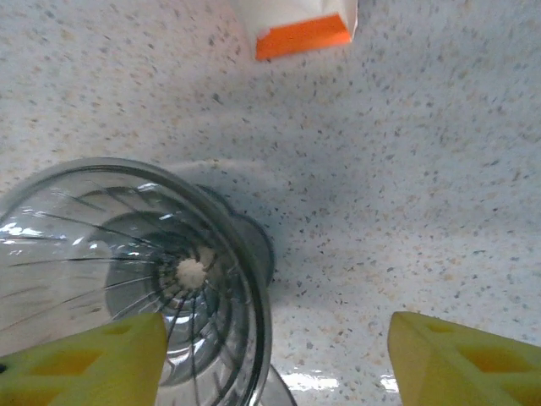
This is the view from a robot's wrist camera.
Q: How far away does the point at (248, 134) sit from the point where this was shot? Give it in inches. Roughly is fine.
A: approximately 7 inches
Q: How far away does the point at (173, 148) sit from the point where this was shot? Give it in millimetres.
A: approximately 184 millimetres
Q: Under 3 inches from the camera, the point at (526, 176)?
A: no
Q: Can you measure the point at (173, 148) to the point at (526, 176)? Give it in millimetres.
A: approximately 186 millimetres
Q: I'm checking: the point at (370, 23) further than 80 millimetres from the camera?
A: yes
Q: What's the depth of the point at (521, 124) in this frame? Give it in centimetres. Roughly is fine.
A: approximately 17 centimetres
